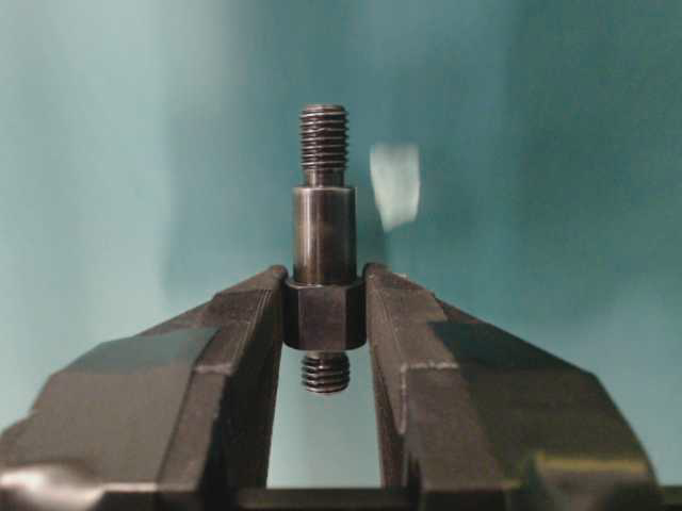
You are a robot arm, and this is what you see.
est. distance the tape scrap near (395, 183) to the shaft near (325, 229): 33 millimetres
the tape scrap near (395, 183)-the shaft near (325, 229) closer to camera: the shaft
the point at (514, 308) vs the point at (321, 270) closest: the point at (321, 270)
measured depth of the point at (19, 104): 179 millimetres
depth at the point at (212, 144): 179 millimetres
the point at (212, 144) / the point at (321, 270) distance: 50 millimetres
